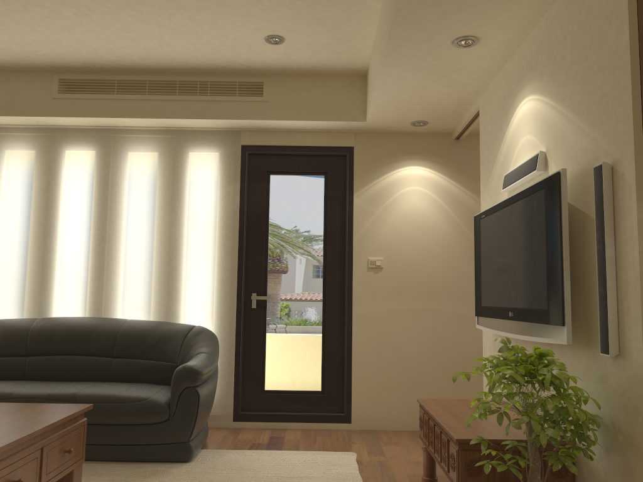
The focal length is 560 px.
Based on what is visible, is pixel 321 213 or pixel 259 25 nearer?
pixel 259 25

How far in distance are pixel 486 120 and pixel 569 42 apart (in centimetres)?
130

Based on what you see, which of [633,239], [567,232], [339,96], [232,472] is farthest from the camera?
[339,96]

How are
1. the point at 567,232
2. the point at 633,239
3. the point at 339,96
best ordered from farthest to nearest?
the point at 339,96
the point at 567,232
the point at 633,239

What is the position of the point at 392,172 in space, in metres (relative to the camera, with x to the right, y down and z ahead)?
(0.64, -0.61, 4.97)

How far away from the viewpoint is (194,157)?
4963 millimetres

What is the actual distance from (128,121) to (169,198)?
2.41ft

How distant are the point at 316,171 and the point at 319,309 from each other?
1232mm

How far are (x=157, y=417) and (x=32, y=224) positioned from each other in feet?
7.51

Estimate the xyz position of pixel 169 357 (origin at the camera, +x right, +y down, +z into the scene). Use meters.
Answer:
(-1.19, 0.91, 4.36)

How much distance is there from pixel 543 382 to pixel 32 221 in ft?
14.5

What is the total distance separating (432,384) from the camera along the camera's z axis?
15.7ft

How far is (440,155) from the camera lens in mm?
4987

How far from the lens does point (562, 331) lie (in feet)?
7.91

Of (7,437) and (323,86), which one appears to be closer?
(7,437)

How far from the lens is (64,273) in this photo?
15.9 feet

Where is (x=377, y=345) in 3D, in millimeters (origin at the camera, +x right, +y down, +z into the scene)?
(480, 904, 4814)

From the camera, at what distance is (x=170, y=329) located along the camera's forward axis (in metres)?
4.49

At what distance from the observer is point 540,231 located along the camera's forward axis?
264 centimetres

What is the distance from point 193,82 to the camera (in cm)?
478

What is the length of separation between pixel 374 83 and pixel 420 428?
2358 millimetres

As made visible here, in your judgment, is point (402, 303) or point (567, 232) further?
point (402, 303)

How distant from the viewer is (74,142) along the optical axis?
4.97m
